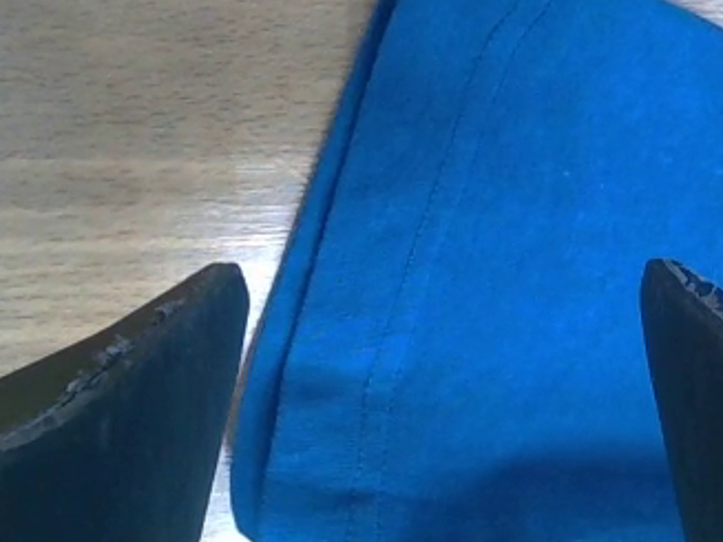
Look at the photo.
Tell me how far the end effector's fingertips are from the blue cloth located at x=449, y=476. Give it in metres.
0.071

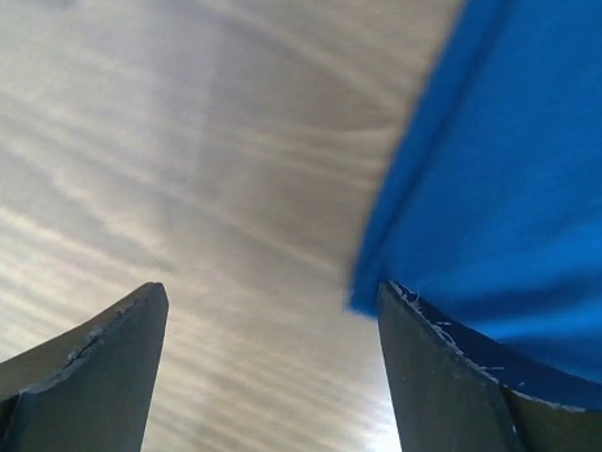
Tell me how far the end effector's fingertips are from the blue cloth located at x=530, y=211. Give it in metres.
0.074

